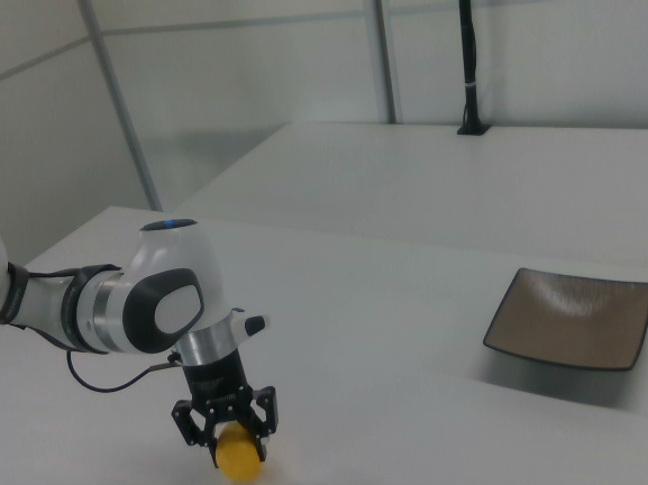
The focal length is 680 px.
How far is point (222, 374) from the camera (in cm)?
86.2
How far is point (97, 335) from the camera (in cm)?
74.9
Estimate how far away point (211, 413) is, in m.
0.897
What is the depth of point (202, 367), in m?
0.861
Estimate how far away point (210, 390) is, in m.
0.863
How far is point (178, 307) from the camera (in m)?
0.758
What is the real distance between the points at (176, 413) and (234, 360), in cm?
11.5
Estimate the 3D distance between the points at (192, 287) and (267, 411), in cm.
21.9
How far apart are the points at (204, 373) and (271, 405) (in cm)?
10.3
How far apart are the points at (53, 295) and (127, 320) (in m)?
0.110
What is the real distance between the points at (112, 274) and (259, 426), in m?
0.300
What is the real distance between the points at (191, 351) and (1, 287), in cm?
28.9
